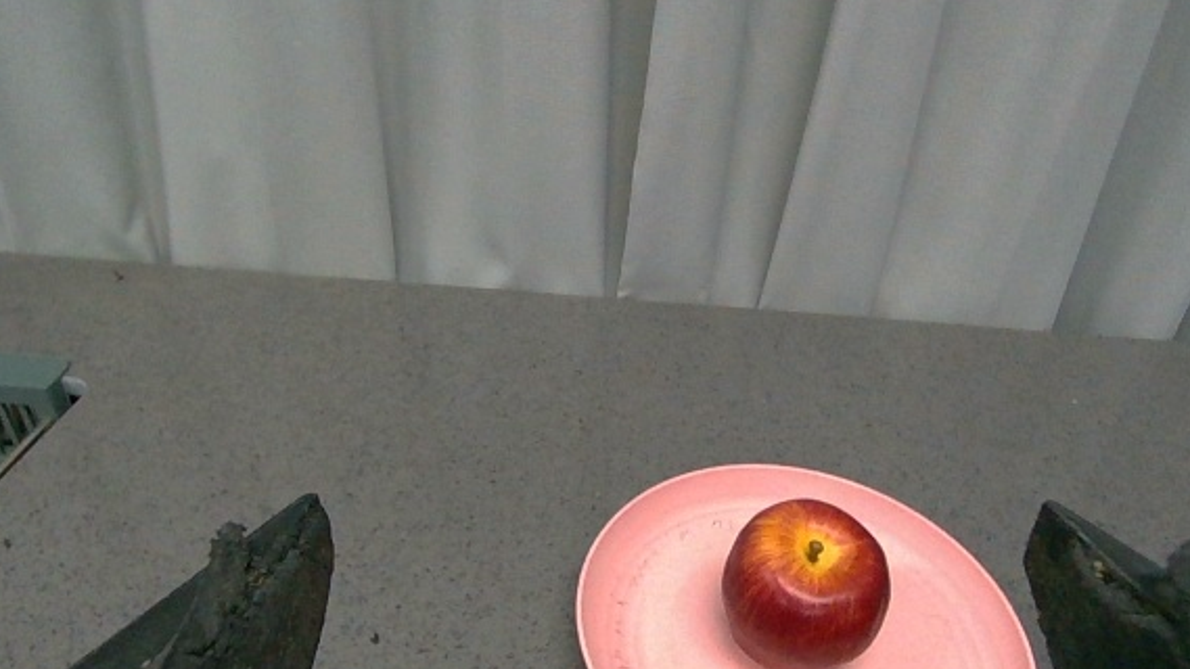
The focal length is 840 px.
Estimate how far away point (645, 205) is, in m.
0.701
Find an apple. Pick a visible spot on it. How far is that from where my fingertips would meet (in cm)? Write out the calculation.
Where the fingertips would meet: pixel (679, 525), depth ≈ 10.2 cm
Apple: pixel (804, 586), depth ≈ 37.9 cm
Forward = object depth − fingertip depth = 37.9 − 10.2 = 27.7 cm
Right of the fingertips ≈ 8.5 cm
Down from the fingertips ≈ 7.8 cm
Distance = √(forward² + right² + down²) = √(27.7² + 8.5² + 7.8²) = 30.0 cm
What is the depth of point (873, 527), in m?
0.490
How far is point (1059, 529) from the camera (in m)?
0.094
